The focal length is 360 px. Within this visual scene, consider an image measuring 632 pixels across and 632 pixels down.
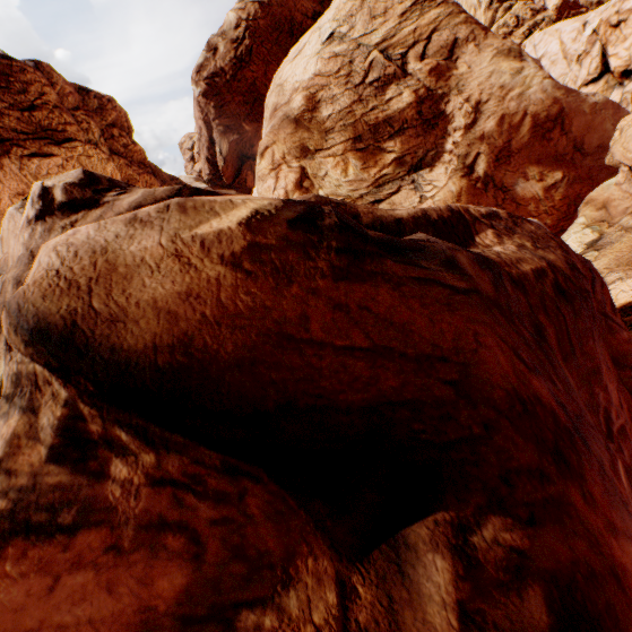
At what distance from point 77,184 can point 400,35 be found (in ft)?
98.1

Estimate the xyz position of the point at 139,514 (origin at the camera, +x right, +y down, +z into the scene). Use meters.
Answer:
(-1.71, 1.93, 3.55)

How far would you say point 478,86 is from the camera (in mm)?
25167

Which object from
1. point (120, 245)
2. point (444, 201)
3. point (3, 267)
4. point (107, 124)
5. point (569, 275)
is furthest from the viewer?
point (107, 124)

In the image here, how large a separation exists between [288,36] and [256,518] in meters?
56.6

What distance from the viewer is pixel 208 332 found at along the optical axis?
3817 millimetres

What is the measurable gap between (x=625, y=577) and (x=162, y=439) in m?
5.36

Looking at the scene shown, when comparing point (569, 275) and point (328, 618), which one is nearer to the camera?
point (328, 618)

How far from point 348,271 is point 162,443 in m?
2.70

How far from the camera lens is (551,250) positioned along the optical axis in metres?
8.38

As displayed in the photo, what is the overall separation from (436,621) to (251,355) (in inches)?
116

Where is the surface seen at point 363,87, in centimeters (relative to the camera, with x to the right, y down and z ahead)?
(352, -1695, 2657)

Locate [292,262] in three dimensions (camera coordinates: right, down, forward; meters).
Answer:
(-0.27, -0.59, 4.03)

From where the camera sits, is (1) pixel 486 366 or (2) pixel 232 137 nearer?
(1) pixel 486 366

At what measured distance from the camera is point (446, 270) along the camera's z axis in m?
5.57

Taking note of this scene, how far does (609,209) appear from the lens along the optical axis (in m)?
18.8

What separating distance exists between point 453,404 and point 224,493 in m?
2.73

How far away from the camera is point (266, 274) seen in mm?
3979

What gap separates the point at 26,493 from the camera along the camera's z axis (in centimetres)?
343

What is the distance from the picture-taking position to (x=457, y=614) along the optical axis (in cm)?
327

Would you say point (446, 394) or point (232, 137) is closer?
point (446, 394)

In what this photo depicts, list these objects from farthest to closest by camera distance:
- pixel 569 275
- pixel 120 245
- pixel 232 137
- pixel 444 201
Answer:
pixel 232 137 > pixel 444 201 > pixel 569 275 > pixel 120 245

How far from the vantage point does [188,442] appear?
3723mm
